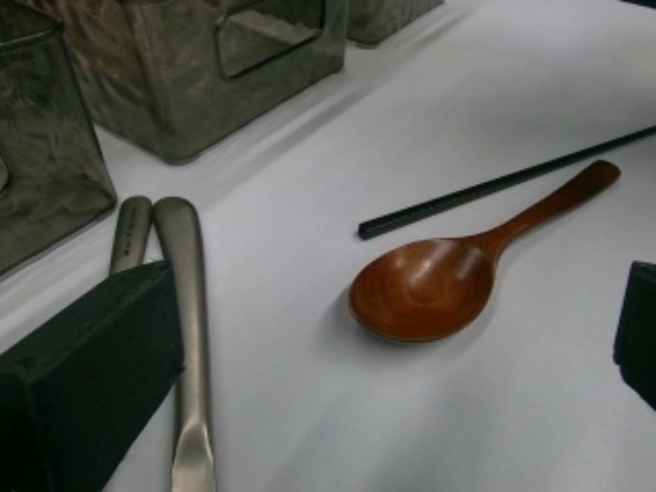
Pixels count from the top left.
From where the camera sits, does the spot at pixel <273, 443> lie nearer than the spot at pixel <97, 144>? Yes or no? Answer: yes
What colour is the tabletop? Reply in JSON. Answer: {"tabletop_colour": "white"}
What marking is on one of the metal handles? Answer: One metal handle has a short line of small, dark characters near its end.
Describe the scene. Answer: A brown wooden spoon lies on a pale surface beside a thin dark stick, with two metal utensil handles to the left. Translucent bins stand at the back, and dark gripper fingers show at the left and right edges.
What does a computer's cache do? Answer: Keeps frequently used data quickly accessible
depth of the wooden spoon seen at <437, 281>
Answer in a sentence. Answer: That's 16.9 cm.
